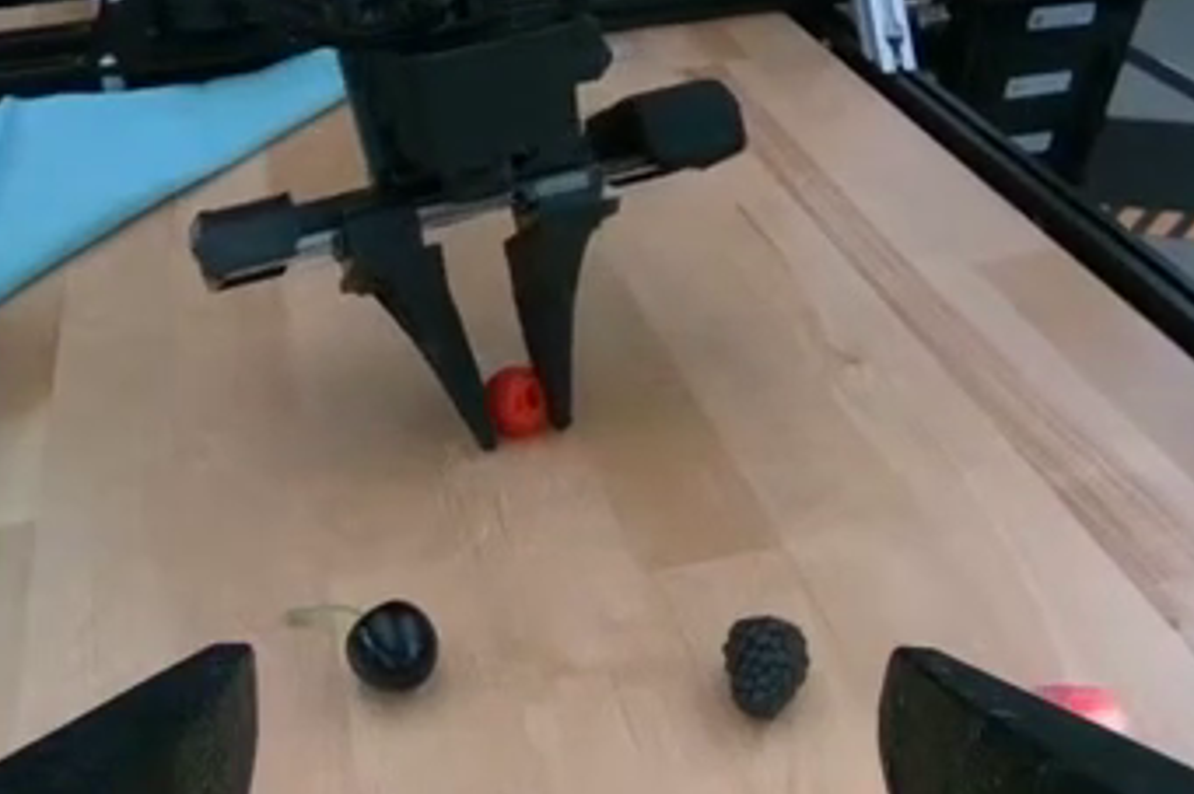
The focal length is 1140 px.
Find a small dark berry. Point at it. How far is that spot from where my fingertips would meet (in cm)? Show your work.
Where the fingertips would meet: at (570, 695), depth ≈ 11.0 cm
Small dark berry: at (761, 655), depth ≈ 29.5 cm
Ahead = object depth - fingertip depth = 29.5 - 11.0 = 18.5 cm
Right of the fingertips ≈ 6.7 cm
Down from the fingertips ≈ 2.2 cm
Distance = √(ahead² + right² + down²) = √(18.5² + 6.7² + 2.2²) = 19.8 cm
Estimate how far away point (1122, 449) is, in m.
0.38
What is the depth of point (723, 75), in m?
0.62
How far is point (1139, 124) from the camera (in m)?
2.28
